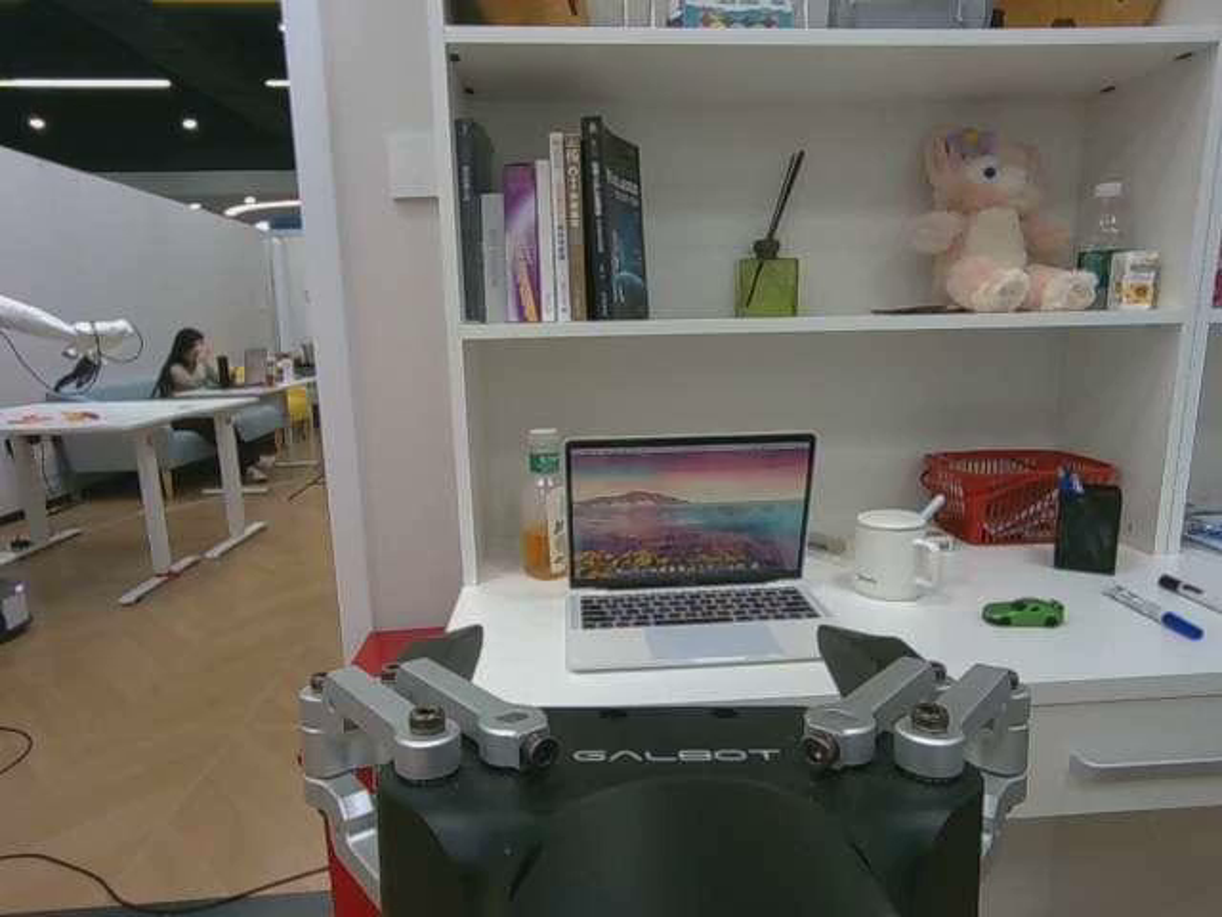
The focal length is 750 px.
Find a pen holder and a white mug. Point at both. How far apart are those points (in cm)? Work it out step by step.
Pen holder: pixel (774, 300), depth ≈ 113.7 cm
White mug: pixel (892, 549), depth ≈ 89.3 cm
Difference across the image ≈ 36.1 cm
Depth difference = 113.7 - 89.3 = 24.4 cm
Distance = √(difference across the image² + depth difference²) = √(36.1² + 24.4²) = 43.6 cm
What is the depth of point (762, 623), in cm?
82.5
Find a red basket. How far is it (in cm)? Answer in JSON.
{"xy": [999, 491], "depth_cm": 107.3}
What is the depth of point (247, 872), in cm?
154.0
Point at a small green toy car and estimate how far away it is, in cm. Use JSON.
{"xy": [1024, 612], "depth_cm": 82.0}
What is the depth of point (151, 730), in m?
2.069
